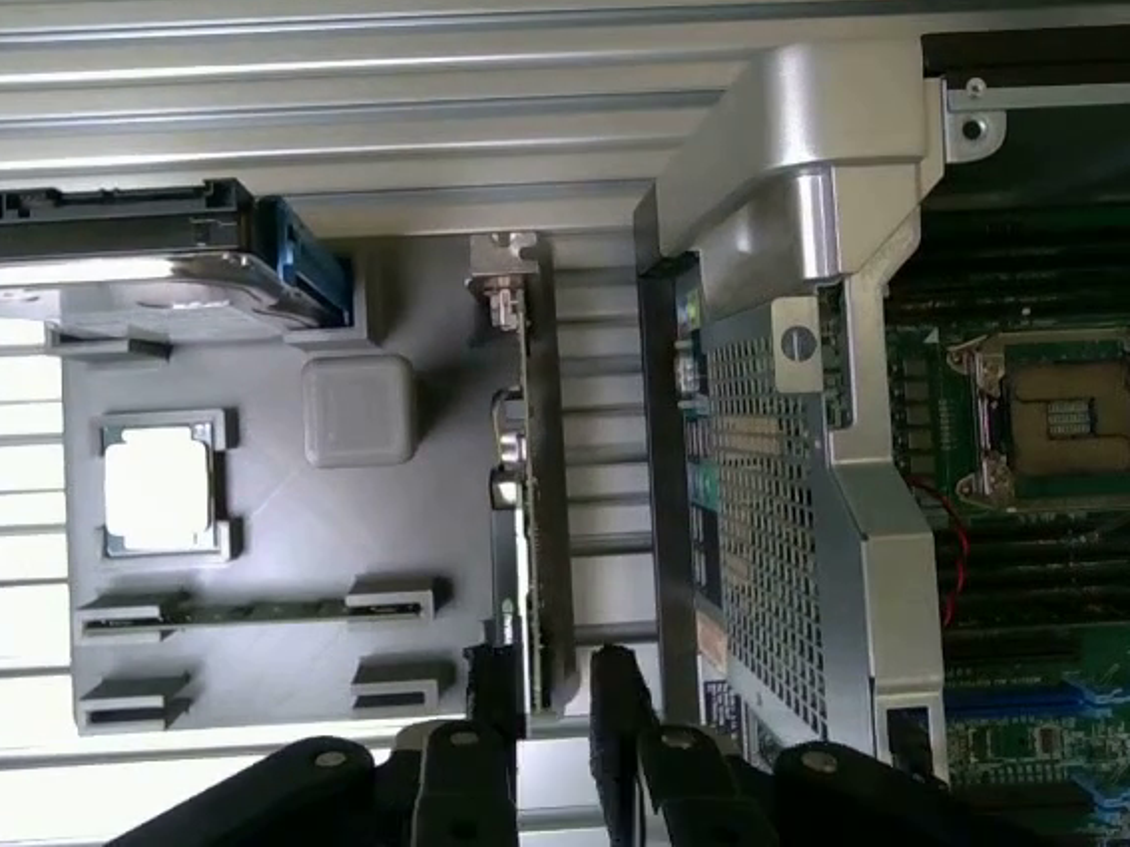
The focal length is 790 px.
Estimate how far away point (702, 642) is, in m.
0.320
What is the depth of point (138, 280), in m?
0.204
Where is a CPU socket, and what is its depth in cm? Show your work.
Pixel: (1053, 389)
Opposite edges: (1038, 333), (1038, 509)
Size in pixels = 509 - 333 = 176 px
True size ≈ 7.5 cm
Depth = focal length * true size / size in pixels = 790 * 7.5 / 176 = 33.7 cm
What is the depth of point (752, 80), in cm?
19.4
